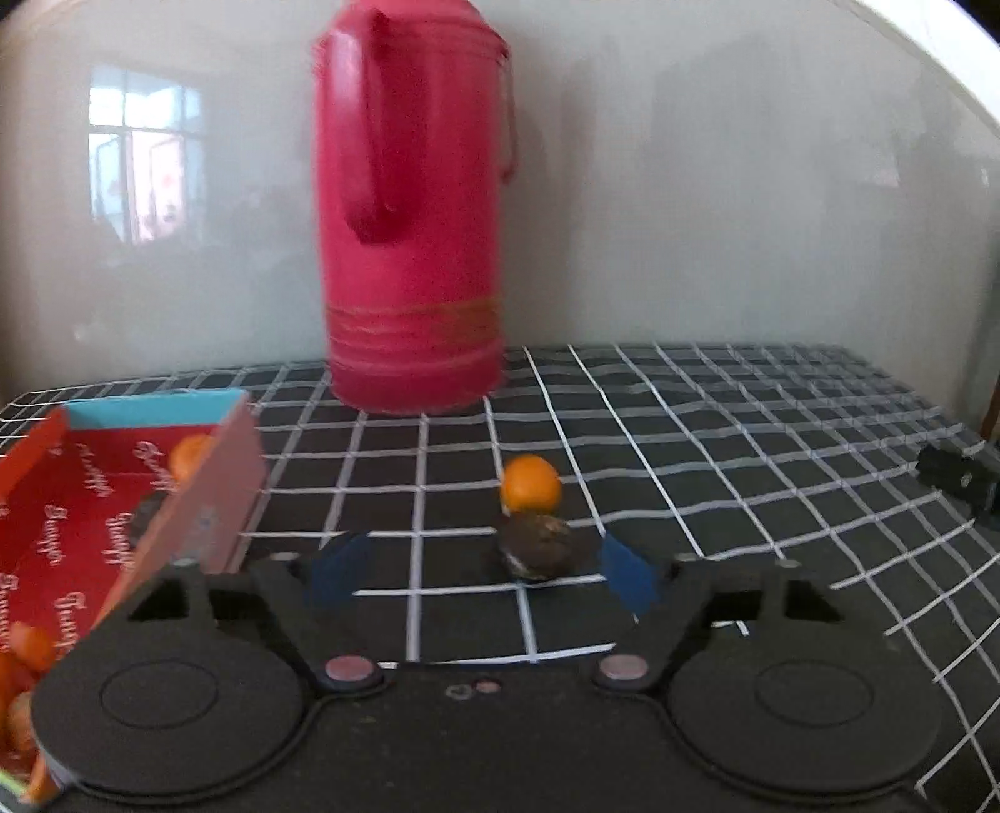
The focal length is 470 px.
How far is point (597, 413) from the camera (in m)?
0.343
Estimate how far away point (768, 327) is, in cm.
50.4
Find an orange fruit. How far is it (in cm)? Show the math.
Location: (529, 486)
Edges: (501, 484), (560, 484)
Apparent size = 560 - 501 = 59 px
True size ≈ 3.0 cm
Distance = focal length · true size / apparent size = 470 · 3.0 / 59 = 23.9 cm
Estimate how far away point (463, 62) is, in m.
0.243
